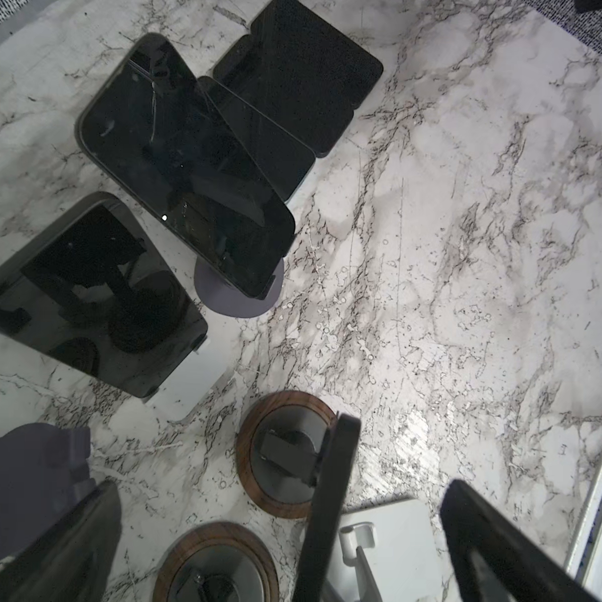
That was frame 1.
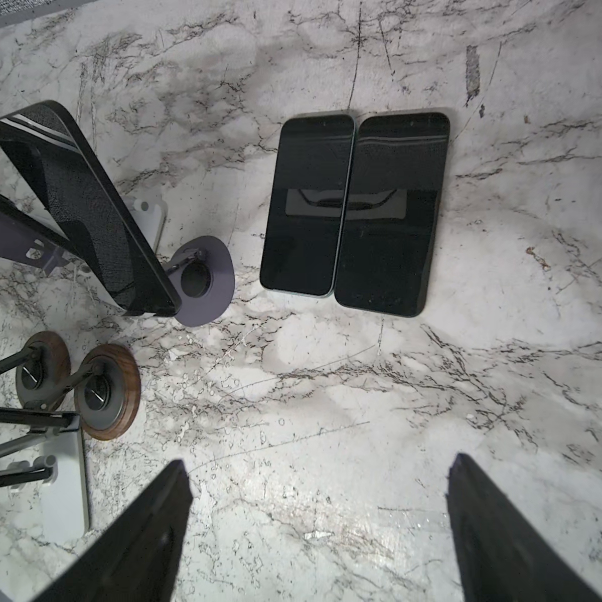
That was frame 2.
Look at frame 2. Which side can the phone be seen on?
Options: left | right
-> right
